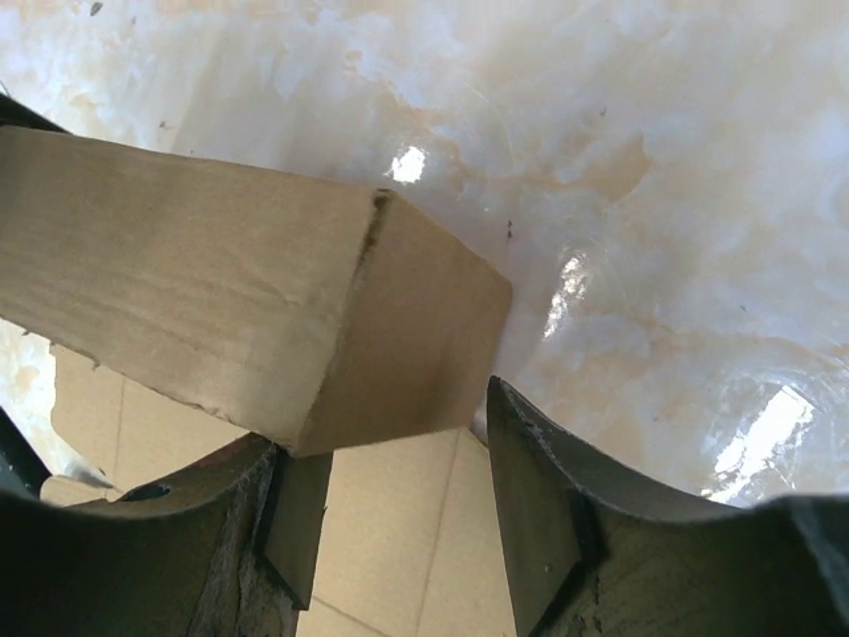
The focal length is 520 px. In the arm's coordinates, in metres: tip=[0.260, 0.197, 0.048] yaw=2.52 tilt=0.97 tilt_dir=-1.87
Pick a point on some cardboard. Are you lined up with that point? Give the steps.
Cardboard: at (305, 311)
Where the gripper would land, going straight down: (454, 383)
Error right in the image ~ 0.006 m, ignoring height (the point only appears left of the landing spot because of the viewpoint)
Error up in the image ~ 0.020 m
Image right, in the arm's axes = (cos(yaw), sin(yaw)) = (cos(2.52), sin(2.52)) = (-0.813, 0.582)
Image up, in the arm's axes = (-sin(yaw), cos(yaw)) = (-0.582, -0.813)
Move = error right * image right + error up * image up = 0.006 * (-0.813, 0.582) + 0.020 * (-0.582, -0.813) = (-0.017, -0.013) m
Target = tip + move = (0.260, 0.197) + (-0.017, -0.013) = (0.243, 0.184) m
Distance to move = sqrt((-0.017)**2 + (-0.013)**2) = 0.021 m
Lined up (within 0.02 m)? 0.021 >= 0.02, so no
